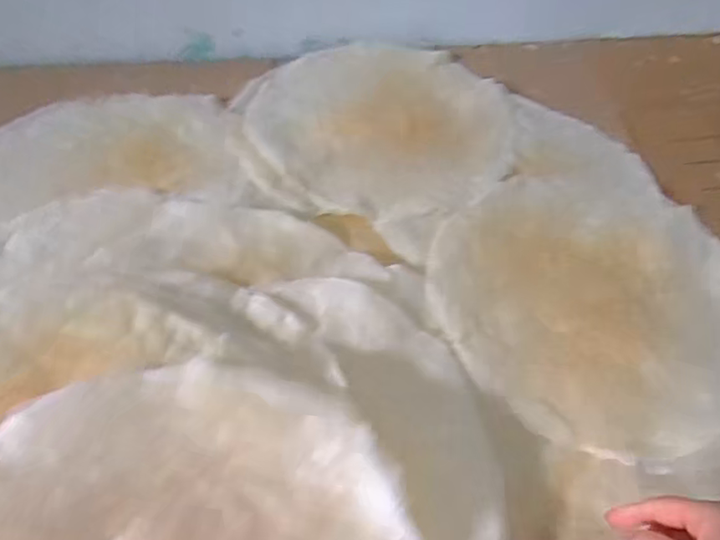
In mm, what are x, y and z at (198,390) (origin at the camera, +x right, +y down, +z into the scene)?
(-127, 96, 464)

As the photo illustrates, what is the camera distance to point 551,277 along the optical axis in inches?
24.18

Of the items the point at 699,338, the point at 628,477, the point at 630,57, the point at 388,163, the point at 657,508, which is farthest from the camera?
the point at 630,57

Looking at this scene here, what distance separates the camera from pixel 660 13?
165.5 cm

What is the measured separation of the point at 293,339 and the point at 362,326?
67mm

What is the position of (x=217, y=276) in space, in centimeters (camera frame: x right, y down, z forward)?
(-13.9, 0.6, 57.6)

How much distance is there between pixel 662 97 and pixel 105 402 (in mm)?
744

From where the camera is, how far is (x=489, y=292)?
1.951 feet

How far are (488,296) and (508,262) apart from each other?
5.0cm

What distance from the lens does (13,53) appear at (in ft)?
2.437

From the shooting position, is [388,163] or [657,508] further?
[388,163]

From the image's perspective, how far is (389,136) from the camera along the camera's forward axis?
71.2 cm

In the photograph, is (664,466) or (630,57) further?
(630,57)

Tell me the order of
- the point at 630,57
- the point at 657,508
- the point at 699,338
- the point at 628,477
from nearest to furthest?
the point at 657,508, the point at 628,477, the point at 699,338, the point at 630,57

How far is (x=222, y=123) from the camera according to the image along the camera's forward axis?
2.341ft

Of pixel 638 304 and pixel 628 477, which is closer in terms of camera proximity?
pixel 628 477

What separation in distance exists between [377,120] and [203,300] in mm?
329

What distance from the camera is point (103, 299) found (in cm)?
51.3

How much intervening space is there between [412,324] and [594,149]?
0.358m

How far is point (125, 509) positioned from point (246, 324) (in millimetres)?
180

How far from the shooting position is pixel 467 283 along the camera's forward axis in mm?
597

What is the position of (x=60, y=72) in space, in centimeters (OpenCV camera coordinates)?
(-38.5, -25.5, 76.2)

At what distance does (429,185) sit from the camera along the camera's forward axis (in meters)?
0.674
